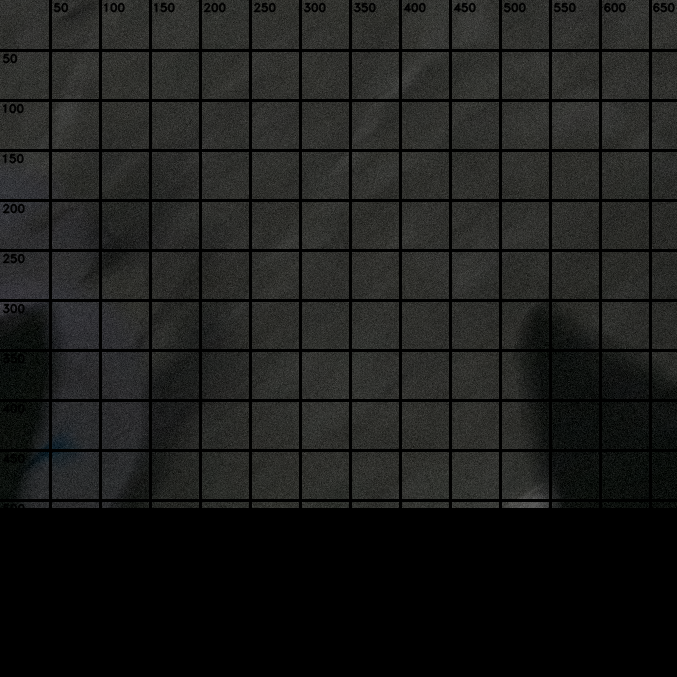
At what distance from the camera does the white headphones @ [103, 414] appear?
11.2 inches.
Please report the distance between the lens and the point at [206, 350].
12.6 inches.
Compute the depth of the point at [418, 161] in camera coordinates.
11.4 inches.
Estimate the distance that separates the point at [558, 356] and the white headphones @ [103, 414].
7.6 inches.
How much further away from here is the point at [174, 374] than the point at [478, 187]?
2.1 inches.
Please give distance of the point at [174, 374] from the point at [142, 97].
5.2 inches.
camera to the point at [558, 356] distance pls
5.2 inches.
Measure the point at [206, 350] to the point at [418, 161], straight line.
4.3 inches.
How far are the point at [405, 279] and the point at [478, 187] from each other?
1.5 inches.
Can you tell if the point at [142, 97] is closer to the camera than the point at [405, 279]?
No.
